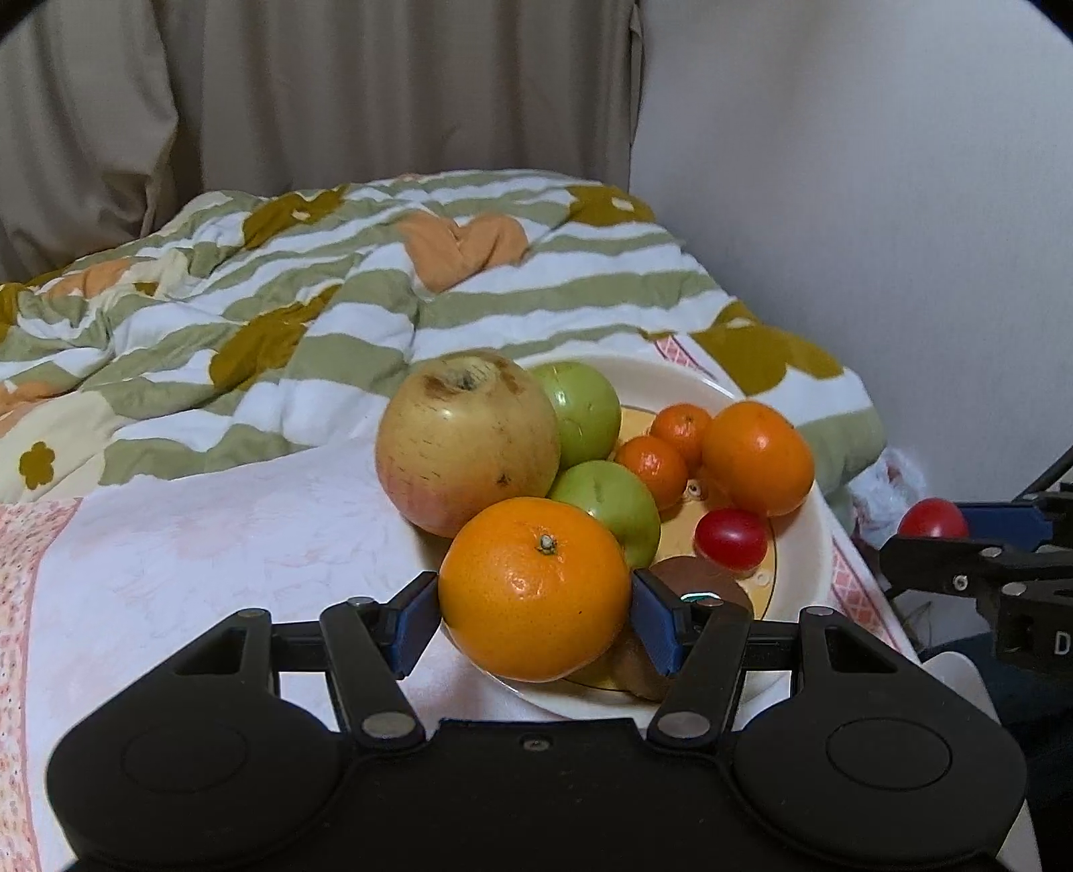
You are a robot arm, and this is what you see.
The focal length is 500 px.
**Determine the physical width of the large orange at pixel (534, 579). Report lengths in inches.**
2.2 inches

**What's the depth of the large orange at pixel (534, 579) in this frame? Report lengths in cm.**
13.0 centimeters

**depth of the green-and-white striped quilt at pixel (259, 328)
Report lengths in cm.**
59.0 centimeters

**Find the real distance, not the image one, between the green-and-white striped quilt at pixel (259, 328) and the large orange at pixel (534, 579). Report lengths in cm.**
63.5 centimeters

